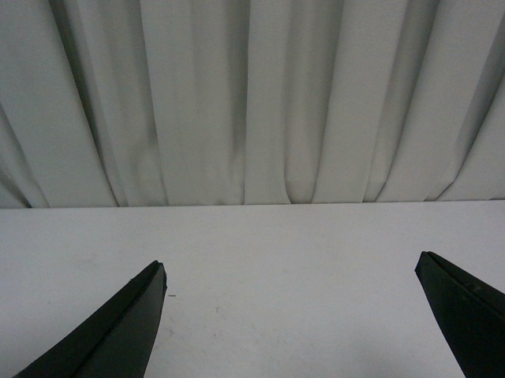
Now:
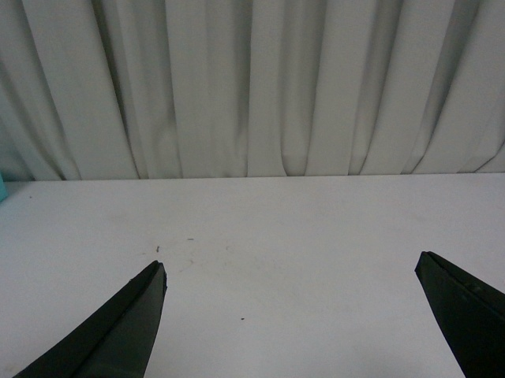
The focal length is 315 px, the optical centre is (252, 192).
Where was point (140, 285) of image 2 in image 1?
on the gripper
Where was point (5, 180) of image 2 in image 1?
out of view
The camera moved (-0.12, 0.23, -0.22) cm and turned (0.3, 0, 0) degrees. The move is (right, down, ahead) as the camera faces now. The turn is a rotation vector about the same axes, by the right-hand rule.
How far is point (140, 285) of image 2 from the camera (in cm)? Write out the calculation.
Same point in image 1: it moves with the camera, so can't triangulate
Depth ≈ 8.7 cm
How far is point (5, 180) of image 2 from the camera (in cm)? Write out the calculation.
Same point in image 1: out of view, so can't triangulate
Depth ≈ 65.7 cm
